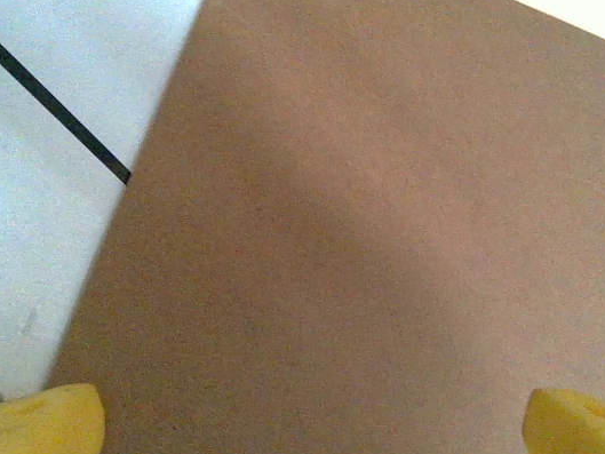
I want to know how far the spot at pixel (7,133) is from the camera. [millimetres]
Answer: 103 mm
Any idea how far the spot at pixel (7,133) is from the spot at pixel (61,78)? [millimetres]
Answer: 20 mm
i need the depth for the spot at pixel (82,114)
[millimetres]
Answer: 115 mm
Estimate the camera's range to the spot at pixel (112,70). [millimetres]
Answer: 124 mm
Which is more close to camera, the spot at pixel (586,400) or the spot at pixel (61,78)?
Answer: The spot at pixel (586,400)
